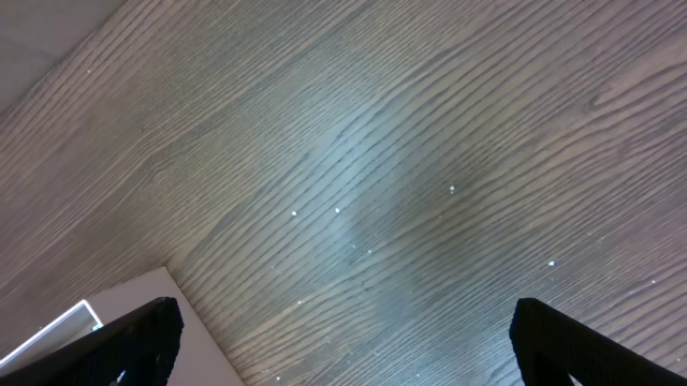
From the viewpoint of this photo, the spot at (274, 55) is 35.6 cm away.
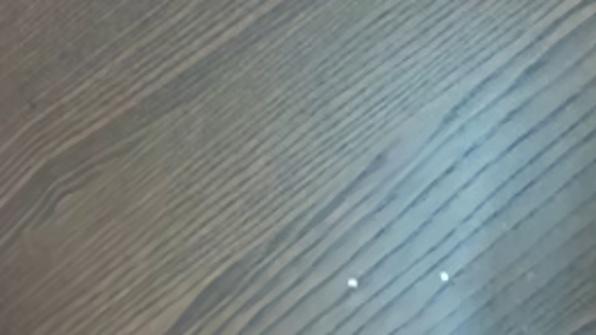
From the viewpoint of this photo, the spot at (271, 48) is 37.8 cm away.
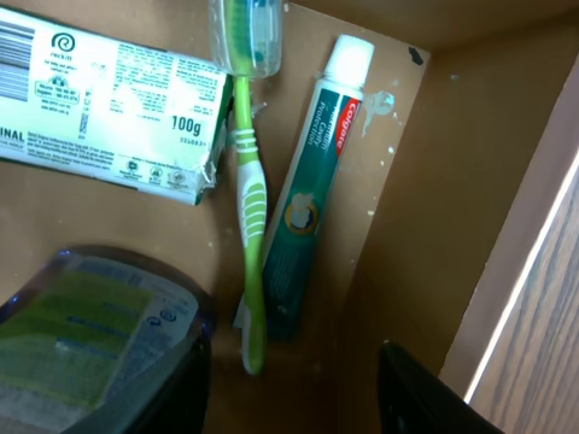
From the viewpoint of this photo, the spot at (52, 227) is 18.0 cm away.
